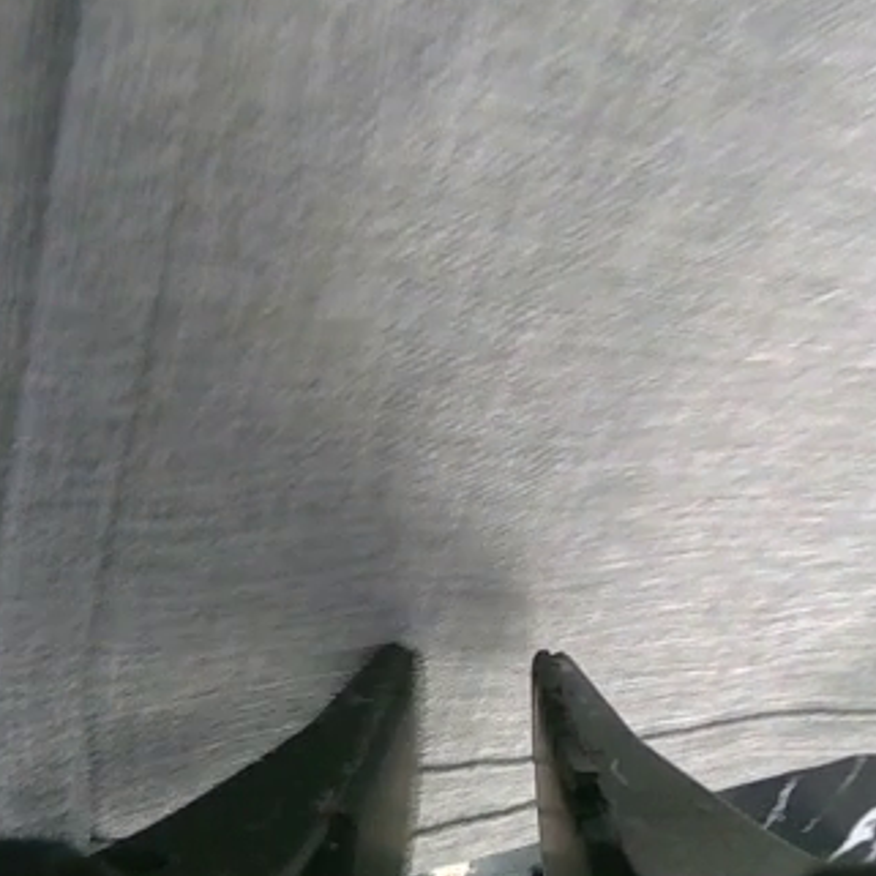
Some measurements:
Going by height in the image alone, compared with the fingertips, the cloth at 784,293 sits higher.
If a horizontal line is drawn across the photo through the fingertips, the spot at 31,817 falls below it.
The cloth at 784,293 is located 67 mm from the end effector's fingertips.
